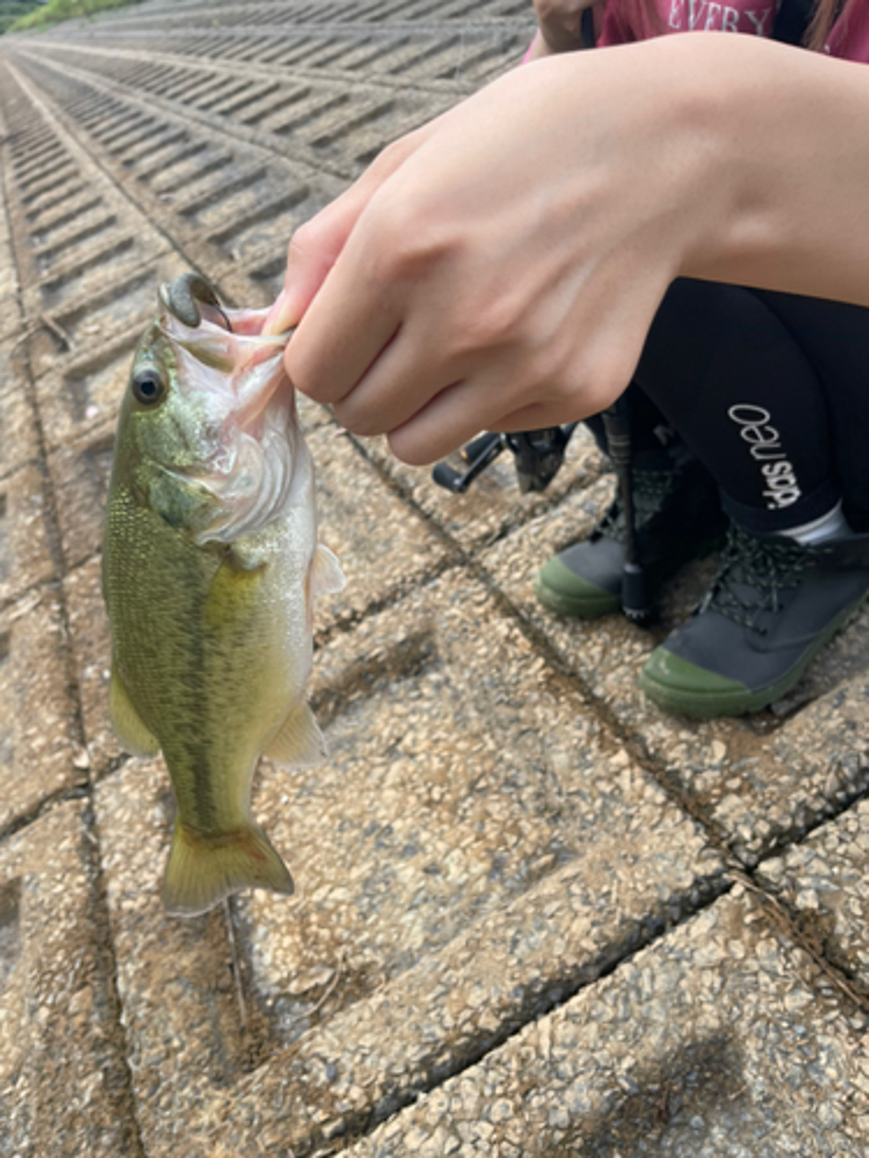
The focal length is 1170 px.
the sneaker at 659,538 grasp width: 8cm
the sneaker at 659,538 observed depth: 105cm
